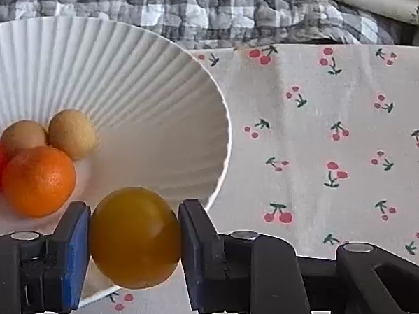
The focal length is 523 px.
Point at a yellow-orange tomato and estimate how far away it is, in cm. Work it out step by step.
Location: (135, 238)
Endpoints: (134, 187), (134, 289)
Size in pixels = 289 − 187 = 102 px
Actual size ≈ 2.6 cm
Depth = focal length × actual size ÷ size in pixels = 523 × 2.6 ÷ 102 = 13.3 cm
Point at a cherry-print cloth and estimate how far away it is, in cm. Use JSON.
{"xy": [417, 150], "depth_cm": 26.4}
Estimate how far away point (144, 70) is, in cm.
30.2
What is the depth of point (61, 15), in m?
0.362
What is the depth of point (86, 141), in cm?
27.3
